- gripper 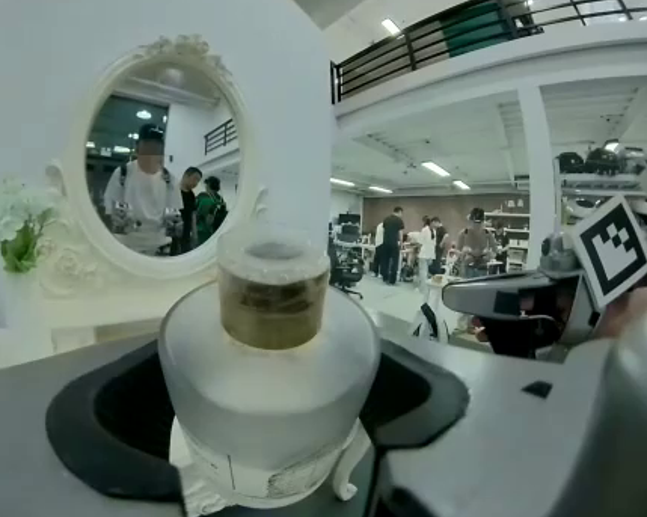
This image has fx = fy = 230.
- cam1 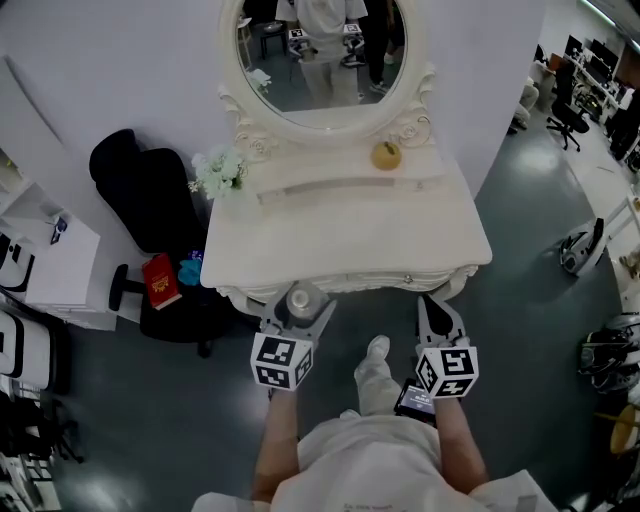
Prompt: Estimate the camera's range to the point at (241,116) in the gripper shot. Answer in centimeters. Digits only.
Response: 56.8

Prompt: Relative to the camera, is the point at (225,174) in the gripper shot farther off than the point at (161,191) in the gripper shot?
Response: yes

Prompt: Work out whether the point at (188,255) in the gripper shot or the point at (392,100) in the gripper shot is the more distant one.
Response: point at (392,100) in the gripper shot

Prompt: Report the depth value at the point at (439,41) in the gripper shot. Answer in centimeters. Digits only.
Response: 200.9

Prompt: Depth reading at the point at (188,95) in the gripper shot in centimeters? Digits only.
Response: 45.8

